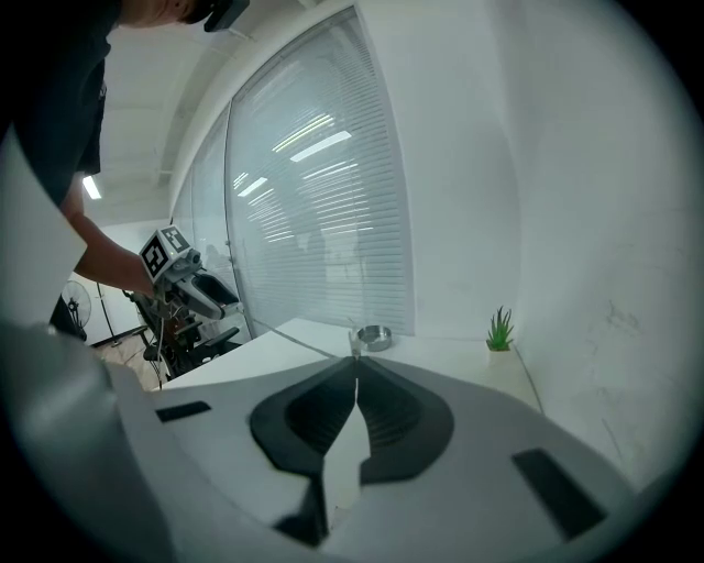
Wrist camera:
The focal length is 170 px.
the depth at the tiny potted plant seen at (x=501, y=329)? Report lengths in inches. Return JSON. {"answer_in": 10.9}
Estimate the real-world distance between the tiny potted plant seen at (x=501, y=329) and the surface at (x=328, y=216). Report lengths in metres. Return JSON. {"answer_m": 0.592}
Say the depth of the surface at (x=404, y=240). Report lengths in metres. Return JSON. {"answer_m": 0.454}
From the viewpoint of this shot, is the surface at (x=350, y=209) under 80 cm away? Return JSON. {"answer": true}
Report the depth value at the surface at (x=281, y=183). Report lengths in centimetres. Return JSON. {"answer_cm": 62.5}
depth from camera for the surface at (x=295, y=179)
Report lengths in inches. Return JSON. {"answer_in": 23.2}
